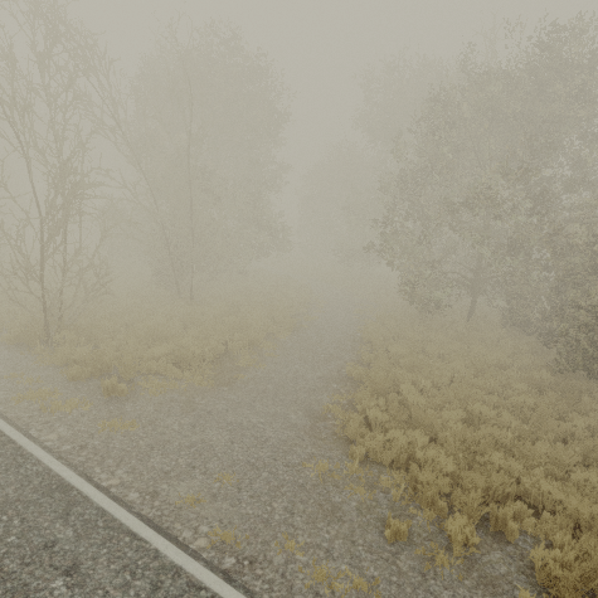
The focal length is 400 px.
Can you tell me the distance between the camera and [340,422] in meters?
9.26

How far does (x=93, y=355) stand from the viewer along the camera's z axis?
10.3 m

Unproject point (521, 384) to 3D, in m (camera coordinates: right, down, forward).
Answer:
(6.63, 2.55, 11.35)

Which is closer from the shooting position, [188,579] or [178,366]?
[188,579]

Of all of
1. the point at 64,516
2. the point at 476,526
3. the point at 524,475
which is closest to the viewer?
the point at 64,516

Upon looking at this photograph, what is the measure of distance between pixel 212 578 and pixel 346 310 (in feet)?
57.9

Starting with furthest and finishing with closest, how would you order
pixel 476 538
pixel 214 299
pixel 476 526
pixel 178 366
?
pixel 214 299 > pixel 178 366 > pixel 476 526 > pixel 476 538

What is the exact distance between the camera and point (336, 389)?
11.1 m

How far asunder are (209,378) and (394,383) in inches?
206

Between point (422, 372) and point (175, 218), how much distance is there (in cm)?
1229

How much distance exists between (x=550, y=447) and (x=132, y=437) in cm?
847

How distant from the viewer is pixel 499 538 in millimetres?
5650

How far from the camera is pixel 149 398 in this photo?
943cm

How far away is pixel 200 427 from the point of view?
27.2 feet

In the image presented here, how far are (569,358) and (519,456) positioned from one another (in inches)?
236

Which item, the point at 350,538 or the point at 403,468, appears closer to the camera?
the point at 350,538

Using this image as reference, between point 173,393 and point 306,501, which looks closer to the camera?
point 306,501

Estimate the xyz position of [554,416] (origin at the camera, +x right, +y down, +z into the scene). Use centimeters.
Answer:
(628, 288, 928)

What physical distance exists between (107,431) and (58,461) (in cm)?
126

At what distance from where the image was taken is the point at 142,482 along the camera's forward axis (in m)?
6.51

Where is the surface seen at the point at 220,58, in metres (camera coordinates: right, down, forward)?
(-4.44, -14.00, 24.58)

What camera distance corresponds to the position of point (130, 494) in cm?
618

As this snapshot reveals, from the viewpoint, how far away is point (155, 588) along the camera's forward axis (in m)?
4.47
